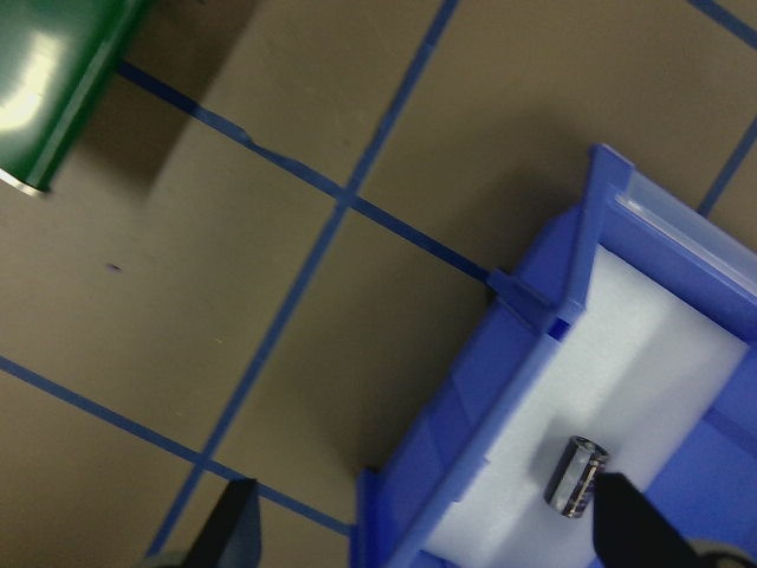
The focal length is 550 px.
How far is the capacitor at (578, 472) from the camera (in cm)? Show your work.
True span ≈ 5.8 cm
Edge pixels: (559, 511), (593, 442)
Apparent span = √((593 - 559)² + (511 - 442)²) = 77 px
Depth = focal length × true span / apparent span = 550 × 5.8 / 77 = 41.4 cm
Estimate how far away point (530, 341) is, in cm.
29.1
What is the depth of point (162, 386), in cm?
39.9
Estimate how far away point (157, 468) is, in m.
0.413
